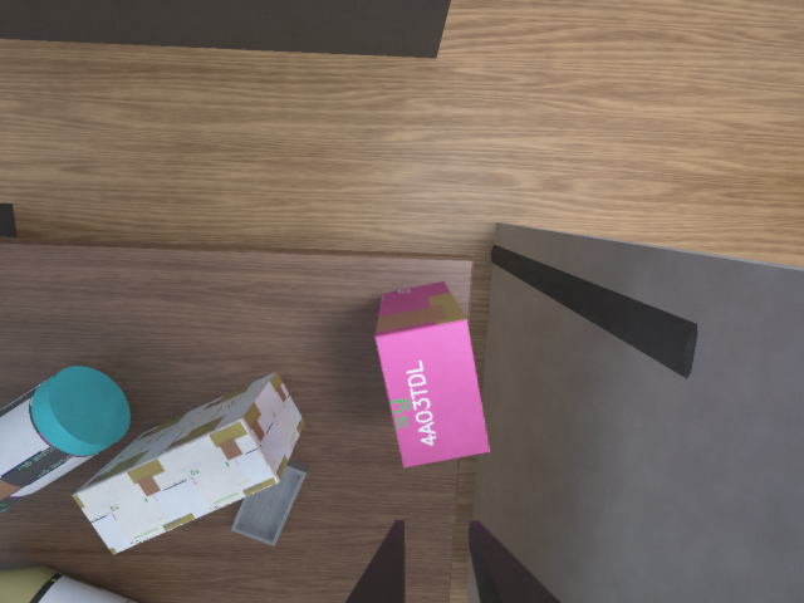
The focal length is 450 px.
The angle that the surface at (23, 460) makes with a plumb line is 78°.
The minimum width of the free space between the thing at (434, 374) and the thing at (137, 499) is 9 centimeters.
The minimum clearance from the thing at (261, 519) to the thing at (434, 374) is 10 centimeters.
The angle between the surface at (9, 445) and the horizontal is 13°.
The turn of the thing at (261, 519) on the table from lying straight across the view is 66°.
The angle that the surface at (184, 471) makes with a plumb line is 90°.
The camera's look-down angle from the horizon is 78°.
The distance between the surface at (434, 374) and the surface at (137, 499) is 21 centimeters.
